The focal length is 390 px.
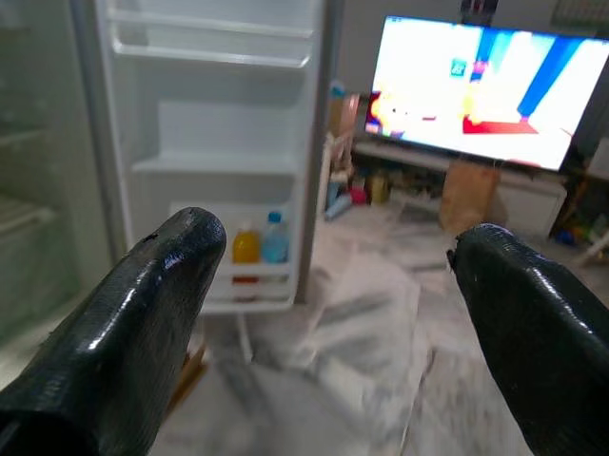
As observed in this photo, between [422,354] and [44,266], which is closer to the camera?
[44,266]

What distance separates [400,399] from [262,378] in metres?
0.377

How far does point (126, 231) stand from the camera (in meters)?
0.775

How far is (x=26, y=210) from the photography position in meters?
0.820

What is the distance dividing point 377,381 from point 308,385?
196 mm

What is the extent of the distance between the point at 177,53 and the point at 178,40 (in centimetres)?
2.4

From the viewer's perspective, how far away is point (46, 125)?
0.780m

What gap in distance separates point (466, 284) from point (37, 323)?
3.250 feet

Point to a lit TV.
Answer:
(475,90)

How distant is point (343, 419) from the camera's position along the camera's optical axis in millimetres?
965

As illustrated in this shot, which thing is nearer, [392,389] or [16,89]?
[16,89]

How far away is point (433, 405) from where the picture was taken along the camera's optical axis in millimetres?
1030

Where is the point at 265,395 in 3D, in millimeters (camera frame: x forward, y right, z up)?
(1003, -101, -448)

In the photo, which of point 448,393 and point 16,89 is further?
point 448,393

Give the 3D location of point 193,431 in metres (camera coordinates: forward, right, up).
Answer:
(0.897, -0.260, -0.486)

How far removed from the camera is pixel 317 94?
710 millimetres

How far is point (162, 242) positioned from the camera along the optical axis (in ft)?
0.267

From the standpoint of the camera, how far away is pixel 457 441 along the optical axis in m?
0.944

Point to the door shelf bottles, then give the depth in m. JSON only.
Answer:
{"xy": [245, 247], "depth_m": 0.851}
